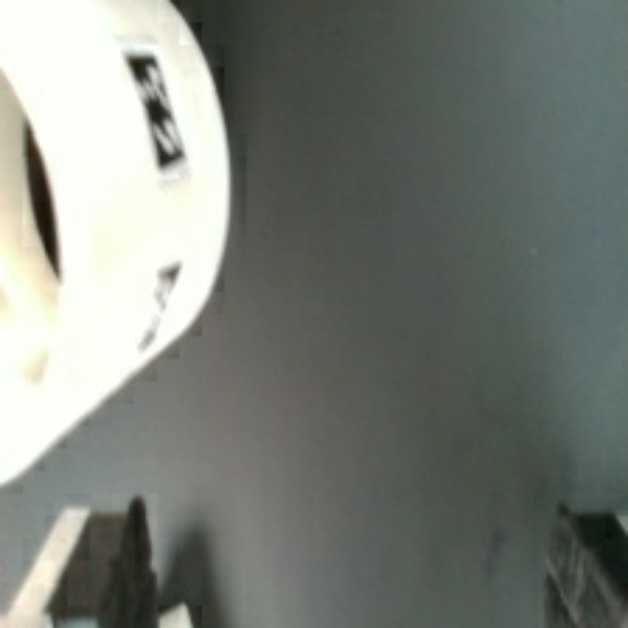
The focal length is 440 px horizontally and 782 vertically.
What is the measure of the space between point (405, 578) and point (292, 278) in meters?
0.102

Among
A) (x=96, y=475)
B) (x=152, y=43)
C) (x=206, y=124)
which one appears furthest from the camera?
(x=96, y=475)

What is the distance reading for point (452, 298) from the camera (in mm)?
203

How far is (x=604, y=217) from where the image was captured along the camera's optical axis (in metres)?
0.200

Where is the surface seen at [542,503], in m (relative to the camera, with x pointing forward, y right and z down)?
(0.218, 0.109, 0.053)

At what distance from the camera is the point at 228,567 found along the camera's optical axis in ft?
0.715

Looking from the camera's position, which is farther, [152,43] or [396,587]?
[396,587]

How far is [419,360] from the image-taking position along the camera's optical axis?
207 millimetres

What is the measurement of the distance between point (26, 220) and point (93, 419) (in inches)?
2.31

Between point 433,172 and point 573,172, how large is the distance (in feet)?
0.205

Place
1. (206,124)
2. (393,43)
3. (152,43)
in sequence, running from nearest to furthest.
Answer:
(152,43), (206,124), (393,43)

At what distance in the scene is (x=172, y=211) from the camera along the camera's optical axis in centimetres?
13.7

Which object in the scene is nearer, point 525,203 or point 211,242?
point 211,242

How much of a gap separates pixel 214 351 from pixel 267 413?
0.030 meters

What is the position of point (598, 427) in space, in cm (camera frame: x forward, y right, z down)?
(21.3, 13.4, 3.2)

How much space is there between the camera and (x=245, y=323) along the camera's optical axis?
0.203 metres

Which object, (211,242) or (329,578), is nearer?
(211,242)

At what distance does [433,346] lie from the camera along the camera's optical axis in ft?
0.676

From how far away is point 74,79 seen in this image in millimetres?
100

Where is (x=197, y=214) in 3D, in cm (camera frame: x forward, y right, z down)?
(15.7, -4.3, -1.9)

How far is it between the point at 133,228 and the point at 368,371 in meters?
0.120

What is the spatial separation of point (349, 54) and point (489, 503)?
0.450 feet

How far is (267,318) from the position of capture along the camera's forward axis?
202 millimetres
